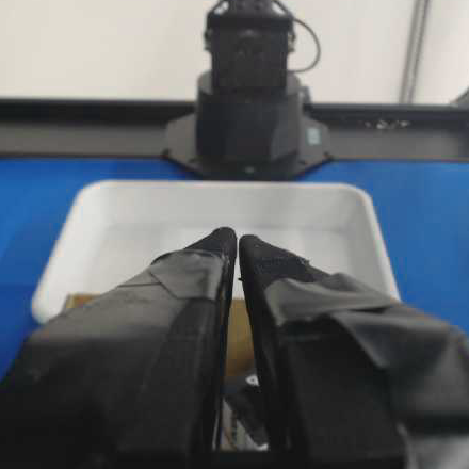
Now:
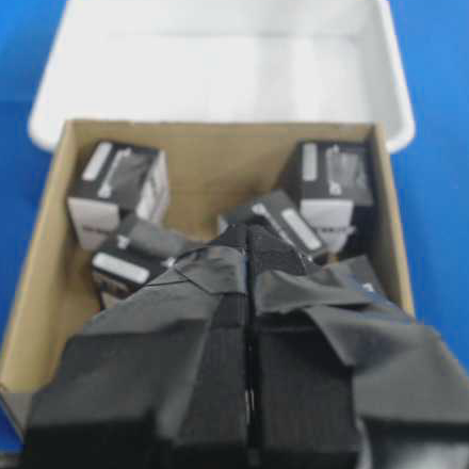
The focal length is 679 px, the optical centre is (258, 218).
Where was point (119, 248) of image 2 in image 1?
hidden
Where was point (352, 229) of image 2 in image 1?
hidden
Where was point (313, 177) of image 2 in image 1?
hidden
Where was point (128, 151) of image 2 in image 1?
hidden
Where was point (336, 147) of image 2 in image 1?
hidden
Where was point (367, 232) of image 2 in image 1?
hidden
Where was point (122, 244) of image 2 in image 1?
hidden
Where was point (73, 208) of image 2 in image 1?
hidden
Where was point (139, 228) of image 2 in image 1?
hidden
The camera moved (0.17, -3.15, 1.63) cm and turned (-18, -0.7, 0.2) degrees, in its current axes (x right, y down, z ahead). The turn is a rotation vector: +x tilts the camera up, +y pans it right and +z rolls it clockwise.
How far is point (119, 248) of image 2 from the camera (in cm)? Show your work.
In image 1: hidden, so can't triangulate
Depth ≈ 42.2 cm
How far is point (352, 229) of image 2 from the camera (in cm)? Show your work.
In image 1: hidden, so can't triangulate
Depth ≈ 47.0 cm
